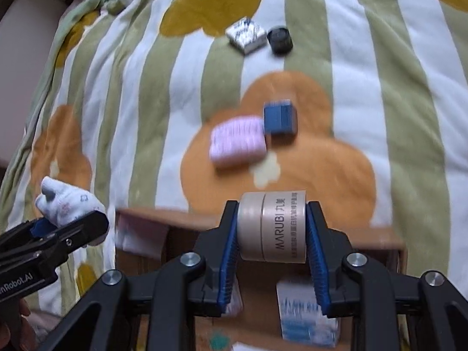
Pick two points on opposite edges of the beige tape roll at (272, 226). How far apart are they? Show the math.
Real span ~ 3.2 cm
Opposite edges: (271, 191), (271, 262)
Apparent span = 262 - 191 = 71 px
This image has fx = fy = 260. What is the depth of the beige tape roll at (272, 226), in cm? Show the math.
Distance from the camera = focal length * real span / apparent span = 260 * 3.2 / 71 = 11.7 cm
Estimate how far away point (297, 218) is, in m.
0.11
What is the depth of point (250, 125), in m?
0.35
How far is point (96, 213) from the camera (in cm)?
15.7
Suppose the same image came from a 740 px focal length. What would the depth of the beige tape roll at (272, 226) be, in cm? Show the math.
Distance from the camera = focal length * real span / apparent span = 740 * 3.2 / 71 = 33.4 cm
